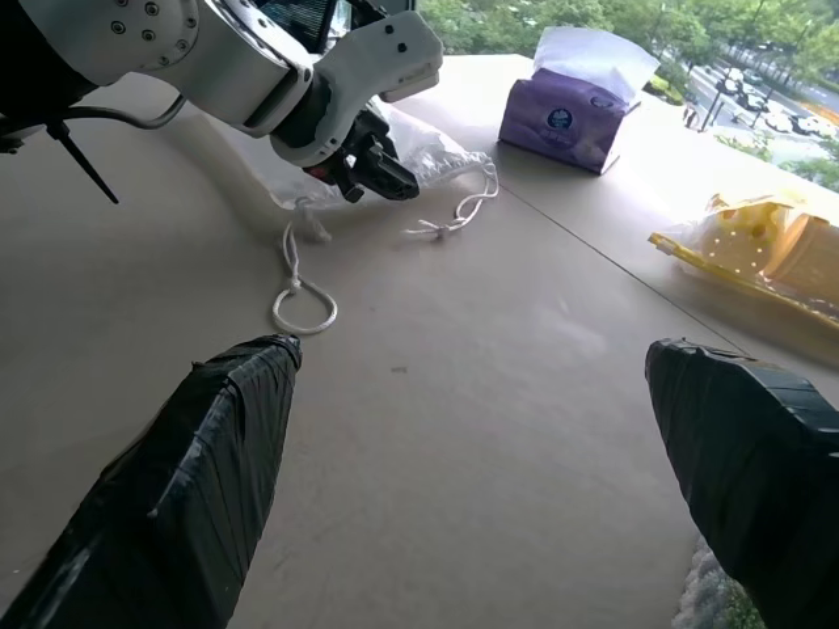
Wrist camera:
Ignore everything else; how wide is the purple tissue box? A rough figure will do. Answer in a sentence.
I'd put it at 3 inches.
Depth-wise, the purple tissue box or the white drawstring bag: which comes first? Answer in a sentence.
The white drawstring bag is closer.
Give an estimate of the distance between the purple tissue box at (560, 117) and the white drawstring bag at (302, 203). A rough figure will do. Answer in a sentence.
They're about 11 inches apart.
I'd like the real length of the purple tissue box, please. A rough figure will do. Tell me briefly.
Best guess, 5 inches.
